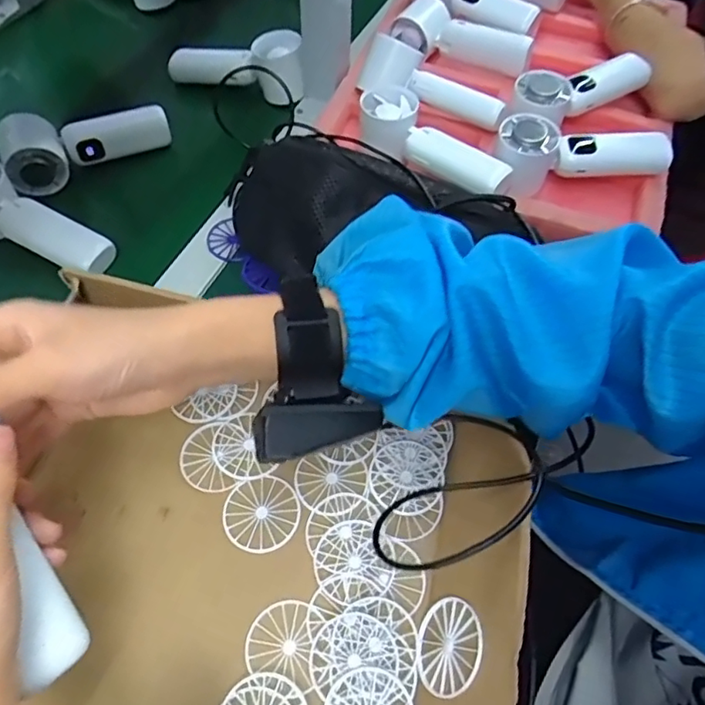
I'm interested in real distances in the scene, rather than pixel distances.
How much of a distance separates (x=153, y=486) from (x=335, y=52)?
46.3cm

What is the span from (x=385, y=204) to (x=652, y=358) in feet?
0.55

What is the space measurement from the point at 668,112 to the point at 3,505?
680 mm

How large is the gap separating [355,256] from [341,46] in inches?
14.59

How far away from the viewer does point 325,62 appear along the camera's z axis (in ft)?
1.93

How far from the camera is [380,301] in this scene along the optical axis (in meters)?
0.29

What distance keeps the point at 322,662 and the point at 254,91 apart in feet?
1.87

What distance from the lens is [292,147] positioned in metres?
0.46

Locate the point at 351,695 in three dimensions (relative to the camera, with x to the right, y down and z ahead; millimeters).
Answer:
(-1, 197, 320)

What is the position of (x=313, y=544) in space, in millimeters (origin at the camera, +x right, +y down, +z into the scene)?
(-25, 125, 364)

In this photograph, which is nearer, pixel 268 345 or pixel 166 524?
pixel 268 345

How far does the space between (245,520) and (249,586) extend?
4.1 cm

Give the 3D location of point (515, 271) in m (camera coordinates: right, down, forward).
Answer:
(0.091, -0.046, 0.313)

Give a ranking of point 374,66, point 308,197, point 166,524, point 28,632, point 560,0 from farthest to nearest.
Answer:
point 560,0 > point 374,66 > point 308,197 > point 166,524 > point 28,632

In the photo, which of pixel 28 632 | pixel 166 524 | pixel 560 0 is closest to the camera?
pixel 28 632

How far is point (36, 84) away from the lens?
0.80 metres

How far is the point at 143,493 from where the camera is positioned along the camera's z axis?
1.264 feet

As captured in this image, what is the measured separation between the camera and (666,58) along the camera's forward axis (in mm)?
573

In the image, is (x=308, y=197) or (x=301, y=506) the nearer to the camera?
(x=301, y=506)

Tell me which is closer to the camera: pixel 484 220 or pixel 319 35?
pixel 484 220

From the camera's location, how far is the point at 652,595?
338 mm

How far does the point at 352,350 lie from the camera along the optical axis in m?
0.30

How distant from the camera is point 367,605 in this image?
1.127 feet
